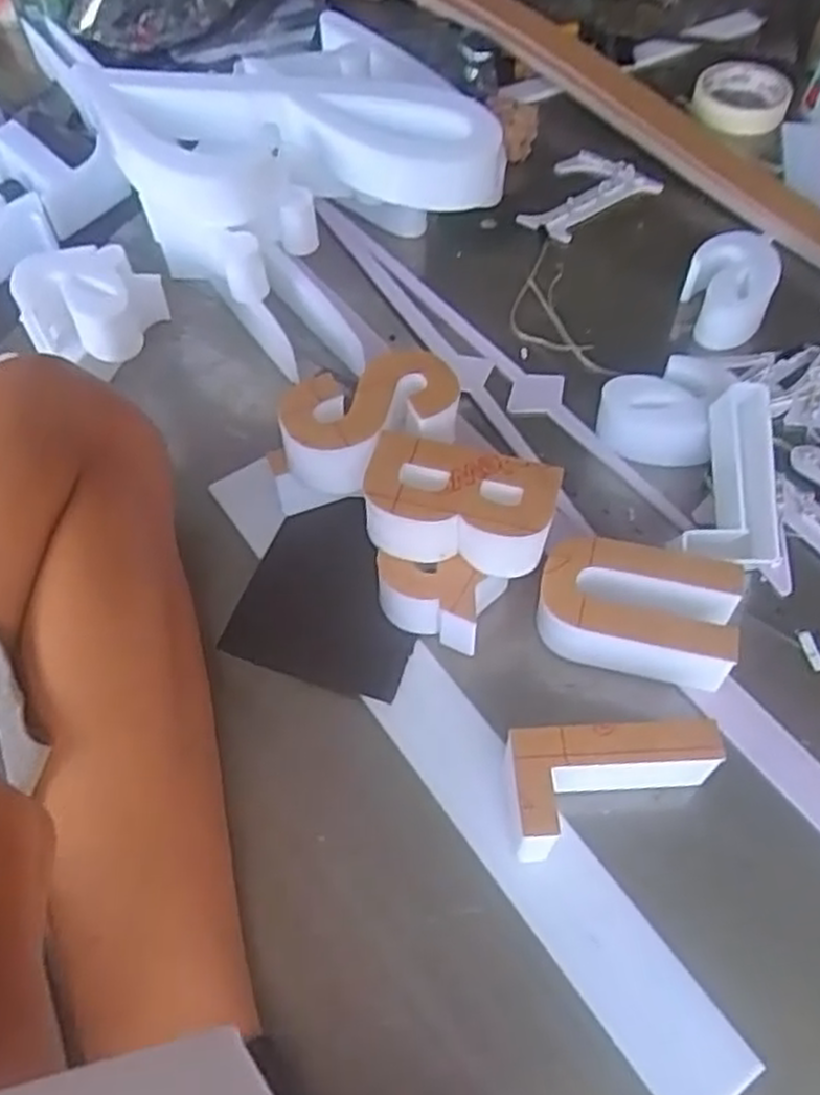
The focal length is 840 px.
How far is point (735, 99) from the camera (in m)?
0.810
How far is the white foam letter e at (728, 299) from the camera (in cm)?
65.2
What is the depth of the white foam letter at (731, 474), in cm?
51.8
